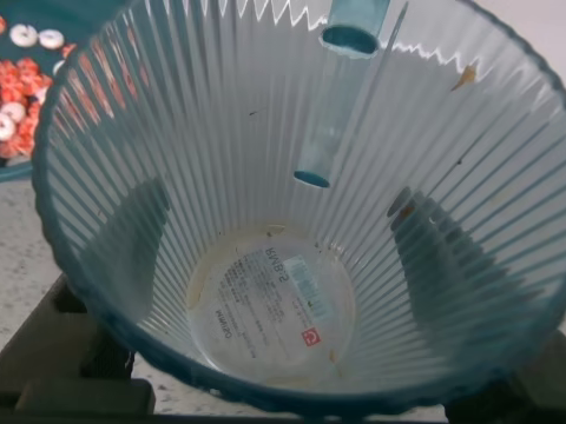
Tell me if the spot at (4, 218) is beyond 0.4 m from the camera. No
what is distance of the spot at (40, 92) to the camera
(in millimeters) 241
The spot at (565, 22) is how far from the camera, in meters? 0.315
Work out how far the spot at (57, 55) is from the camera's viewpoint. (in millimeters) 253
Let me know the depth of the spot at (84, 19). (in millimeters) 265
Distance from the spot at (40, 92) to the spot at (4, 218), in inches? 3.4
